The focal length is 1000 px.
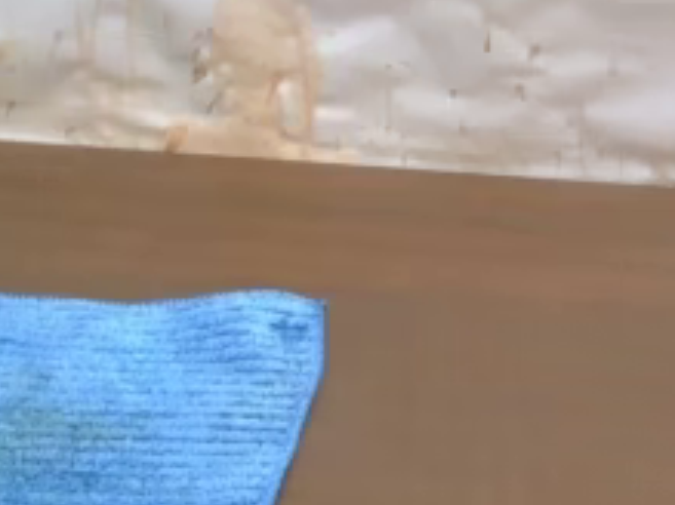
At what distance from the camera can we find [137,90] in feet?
2.025

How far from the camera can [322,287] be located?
485mm

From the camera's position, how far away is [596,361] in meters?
0.429

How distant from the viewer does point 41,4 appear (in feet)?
1.981

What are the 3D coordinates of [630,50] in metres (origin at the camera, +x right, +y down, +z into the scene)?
(0.171, -0.118, 0.566)

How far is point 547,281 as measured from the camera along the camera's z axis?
49.1 centimetres

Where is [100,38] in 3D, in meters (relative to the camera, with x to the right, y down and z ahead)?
(-0.129, -0.121, 0.608)

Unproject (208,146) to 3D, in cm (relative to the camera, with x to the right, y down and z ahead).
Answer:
(-7.3, -6.3, 62.6)

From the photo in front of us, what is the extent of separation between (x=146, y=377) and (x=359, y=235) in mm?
158

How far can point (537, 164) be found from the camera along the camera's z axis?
603 mm

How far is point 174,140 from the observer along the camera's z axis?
62.7 centimetres

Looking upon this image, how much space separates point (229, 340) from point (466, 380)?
0.101 meters

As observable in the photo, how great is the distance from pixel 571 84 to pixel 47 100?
30.6 centimetres

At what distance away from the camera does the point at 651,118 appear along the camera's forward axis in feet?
1.906

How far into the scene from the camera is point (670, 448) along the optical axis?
0.376 metres

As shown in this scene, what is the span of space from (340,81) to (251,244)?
0.428ft
